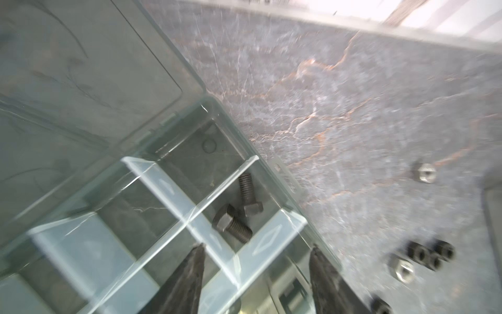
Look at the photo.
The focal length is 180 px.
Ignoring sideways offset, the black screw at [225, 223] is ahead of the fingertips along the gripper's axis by 6.0cm.
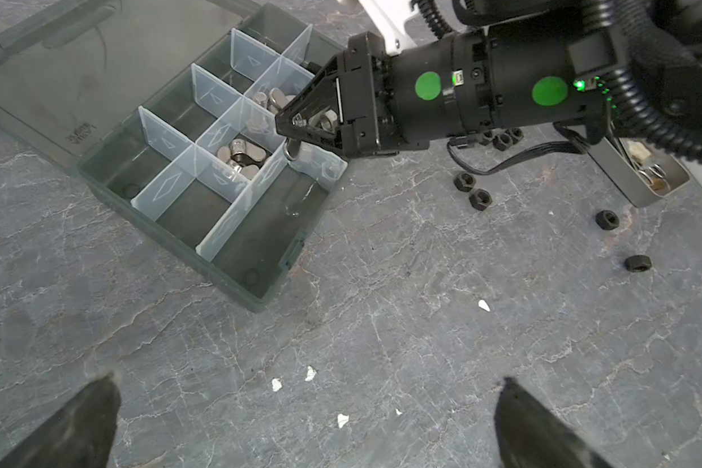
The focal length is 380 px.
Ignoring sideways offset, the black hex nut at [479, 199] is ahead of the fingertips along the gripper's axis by 31.9cm.
